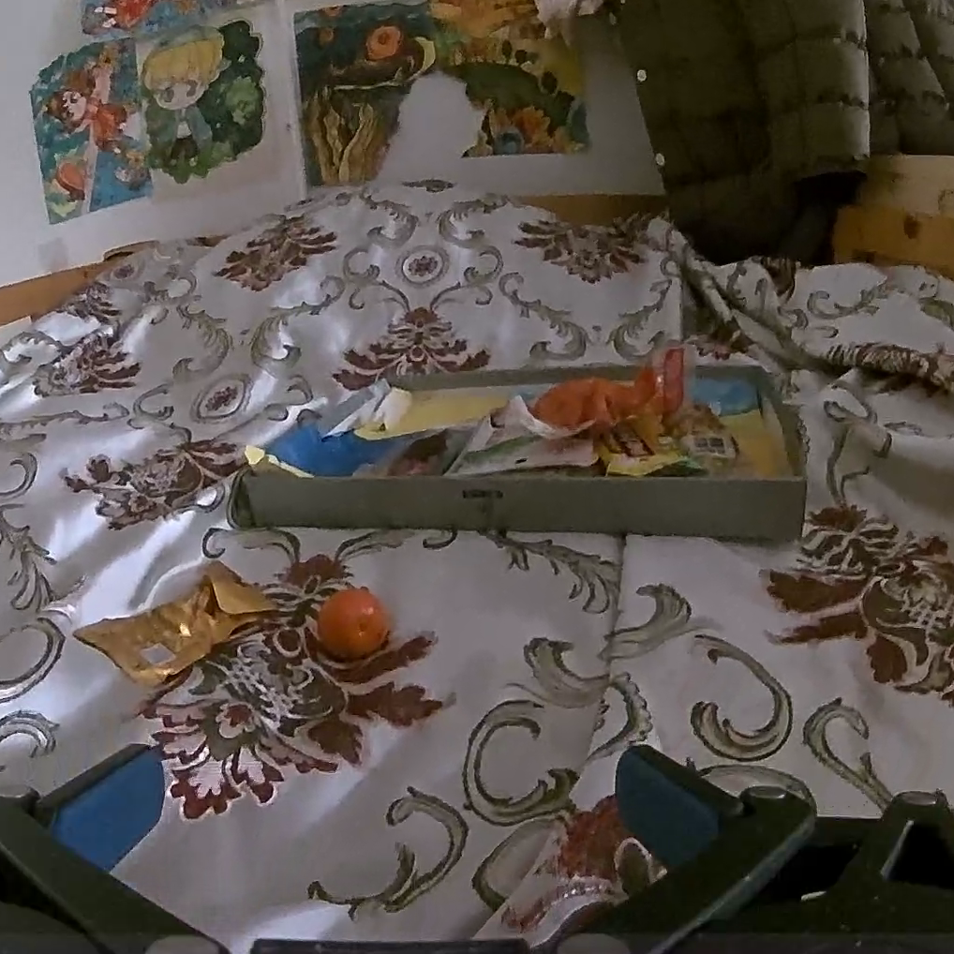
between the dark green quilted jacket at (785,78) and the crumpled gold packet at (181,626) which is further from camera The dark green quilted jacket
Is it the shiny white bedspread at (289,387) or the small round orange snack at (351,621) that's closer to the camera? The small round orange snack
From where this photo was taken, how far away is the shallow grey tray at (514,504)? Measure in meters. 0.396 meters
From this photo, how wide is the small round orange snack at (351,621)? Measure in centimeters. 3.7 centimeters
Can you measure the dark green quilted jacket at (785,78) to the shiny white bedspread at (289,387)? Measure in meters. 0.713 meters
